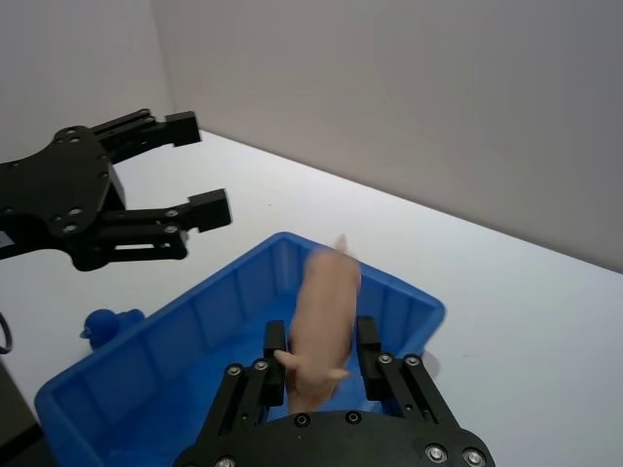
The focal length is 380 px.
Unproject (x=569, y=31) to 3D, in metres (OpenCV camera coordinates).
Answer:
(0.254, -0.199, 0.372)

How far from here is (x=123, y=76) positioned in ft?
2.529

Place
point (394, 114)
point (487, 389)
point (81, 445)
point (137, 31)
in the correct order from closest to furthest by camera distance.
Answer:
point (81, 445) → point (487, 389) → point (394, 114) → point (137, 31)

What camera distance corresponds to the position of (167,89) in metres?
0.857

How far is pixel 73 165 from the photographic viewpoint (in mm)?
188

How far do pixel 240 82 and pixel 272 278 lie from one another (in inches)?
18.55

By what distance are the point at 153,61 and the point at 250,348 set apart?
706mm

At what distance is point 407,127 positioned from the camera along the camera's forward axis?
537 millimetres

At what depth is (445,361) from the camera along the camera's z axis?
13.57 inches

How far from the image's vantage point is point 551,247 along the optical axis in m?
0.479

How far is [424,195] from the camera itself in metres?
0.570

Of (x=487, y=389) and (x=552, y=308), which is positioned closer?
(x=487, y=389)

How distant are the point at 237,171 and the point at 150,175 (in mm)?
154

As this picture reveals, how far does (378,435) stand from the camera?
0.343 ft

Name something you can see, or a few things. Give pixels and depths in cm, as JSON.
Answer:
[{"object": "pig", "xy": [327, 310], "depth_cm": 16.6}]

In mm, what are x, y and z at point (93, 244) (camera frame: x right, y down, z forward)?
(-99, 5, 174)

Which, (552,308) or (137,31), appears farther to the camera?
(137,31)

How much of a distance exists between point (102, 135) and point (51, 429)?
0.583ft
